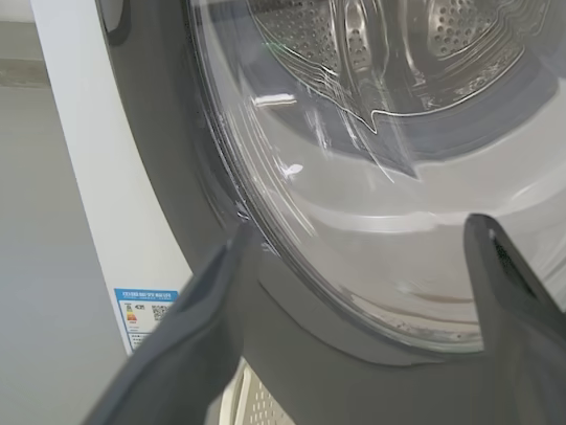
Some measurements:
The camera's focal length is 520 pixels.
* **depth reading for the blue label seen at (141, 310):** 22.9 in
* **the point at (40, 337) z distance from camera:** 26.9 in
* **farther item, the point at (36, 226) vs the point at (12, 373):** the point at (36, 226)
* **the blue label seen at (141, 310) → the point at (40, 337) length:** 7.0 in
